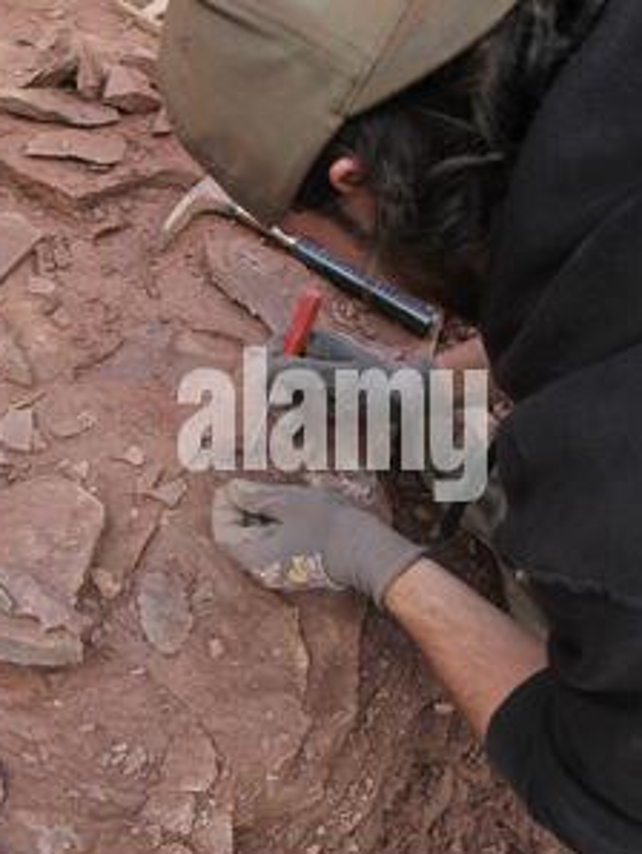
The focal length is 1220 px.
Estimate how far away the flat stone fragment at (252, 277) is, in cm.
265.6
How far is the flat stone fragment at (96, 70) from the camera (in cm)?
289.8
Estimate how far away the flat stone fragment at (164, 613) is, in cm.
209.6
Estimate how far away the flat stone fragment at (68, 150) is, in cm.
270.1
